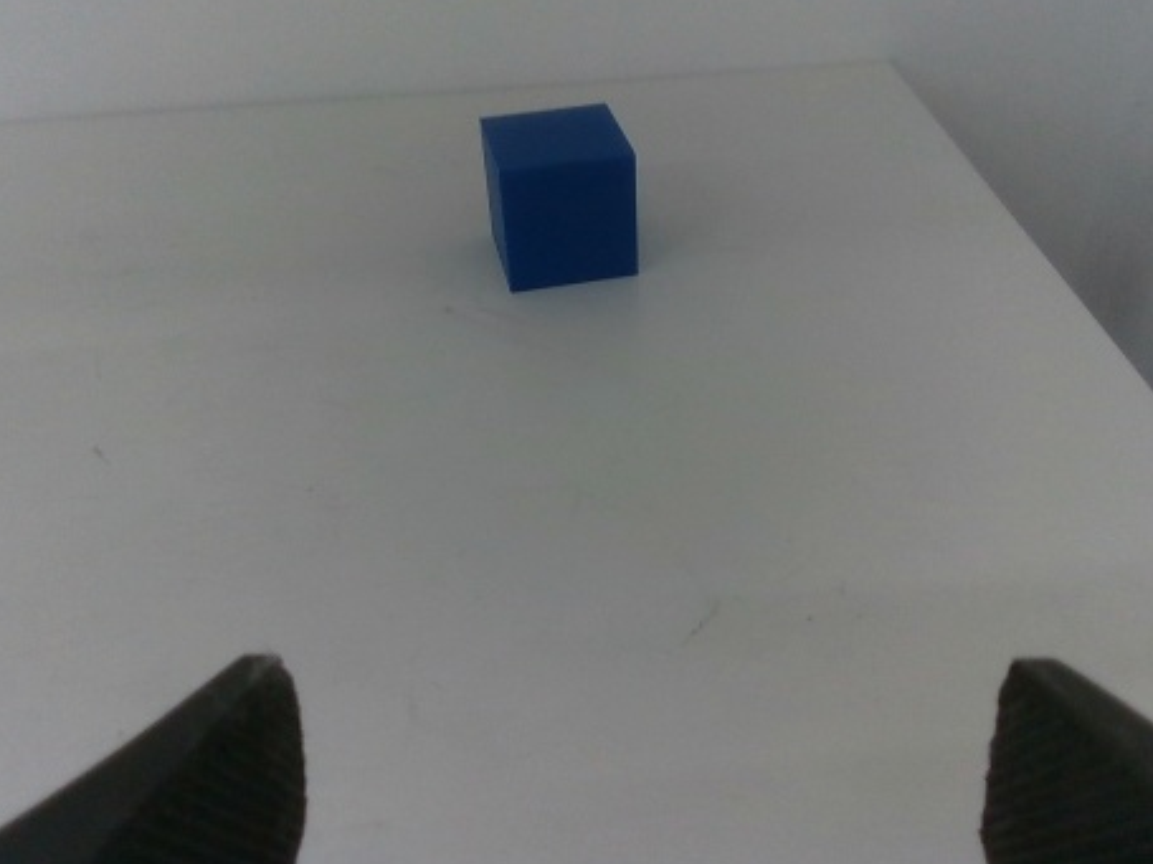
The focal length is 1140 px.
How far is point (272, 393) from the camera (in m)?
0.401
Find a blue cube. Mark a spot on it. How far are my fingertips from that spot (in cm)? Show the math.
Where the fingertips would meet: pixel (652, 731), depth ≈ 11.9 cm
Blue cube: pixel (563, 201), depth ≈ 42.8 cm
Ahead = object depth - fingertip depth = 42.8 - 11.9 = 30.9 cm
Right of the fingertips ≈ -1.6 cm
Down from the fingertips ≈ -11.5 cm
Distance = √(ahead² + right² + down²) = √(30.9² + (-1.6)² + (-11.5)²) = 33.0 cm
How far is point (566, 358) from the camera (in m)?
0.412
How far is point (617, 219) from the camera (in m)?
0.438
